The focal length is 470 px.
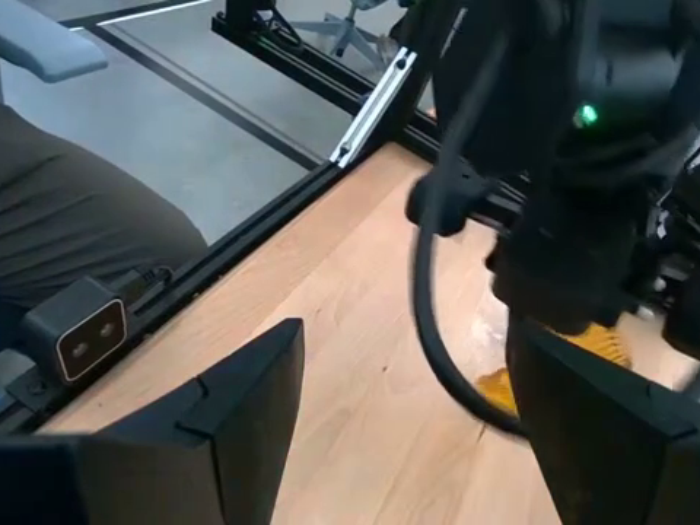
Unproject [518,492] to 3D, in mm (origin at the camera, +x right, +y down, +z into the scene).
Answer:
(120, 163, 329)

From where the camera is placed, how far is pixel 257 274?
39.1cm

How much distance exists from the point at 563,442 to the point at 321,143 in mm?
1947

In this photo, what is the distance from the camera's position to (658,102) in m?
0.163

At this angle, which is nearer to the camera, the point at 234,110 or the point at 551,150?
the point at 551,150

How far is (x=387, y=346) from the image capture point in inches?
14.98

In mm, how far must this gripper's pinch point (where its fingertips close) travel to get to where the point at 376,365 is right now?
265

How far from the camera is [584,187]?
0.200 m

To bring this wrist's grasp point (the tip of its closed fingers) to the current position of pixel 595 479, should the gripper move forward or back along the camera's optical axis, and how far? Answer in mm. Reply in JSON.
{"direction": "back", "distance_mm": 37}

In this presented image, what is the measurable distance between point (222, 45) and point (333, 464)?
2378mm

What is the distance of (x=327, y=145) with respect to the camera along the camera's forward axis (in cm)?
195.9

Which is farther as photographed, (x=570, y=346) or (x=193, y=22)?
(x=193, y=22)

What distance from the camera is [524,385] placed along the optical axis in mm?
95

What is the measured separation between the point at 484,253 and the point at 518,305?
296 millimetres

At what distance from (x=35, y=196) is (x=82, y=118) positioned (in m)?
1.270

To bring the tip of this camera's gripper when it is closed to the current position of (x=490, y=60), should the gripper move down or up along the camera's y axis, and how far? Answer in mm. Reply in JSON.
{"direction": "up", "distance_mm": 90}

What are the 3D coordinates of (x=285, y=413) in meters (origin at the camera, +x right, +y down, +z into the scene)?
(-0.012, 0.028, 0.089)

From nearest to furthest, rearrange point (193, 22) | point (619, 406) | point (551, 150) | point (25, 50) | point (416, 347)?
point (619, 406)
point (551, 150)
point (416, 347)
point (25, 50)
point (193, 22)

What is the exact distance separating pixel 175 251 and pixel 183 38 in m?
1.954

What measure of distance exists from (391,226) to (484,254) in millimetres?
106

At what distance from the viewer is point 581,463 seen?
0.075 meters

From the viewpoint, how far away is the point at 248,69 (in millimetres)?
2209

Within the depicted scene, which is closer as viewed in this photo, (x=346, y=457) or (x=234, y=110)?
(x=346, y=457)

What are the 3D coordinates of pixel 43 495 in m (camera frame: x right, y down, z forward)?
(-0.022, 0.017, 0.034)

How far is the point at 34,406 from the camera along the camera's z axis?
10.66 inches

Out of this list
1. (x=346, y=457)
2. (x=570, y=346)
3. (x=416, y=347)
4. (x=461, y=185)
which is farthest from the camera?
(x=416, y=347)

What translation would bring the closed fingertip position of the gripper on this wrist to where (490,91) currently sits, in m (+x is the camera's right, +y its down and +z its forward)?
(0.037, -0.080, 0.061)
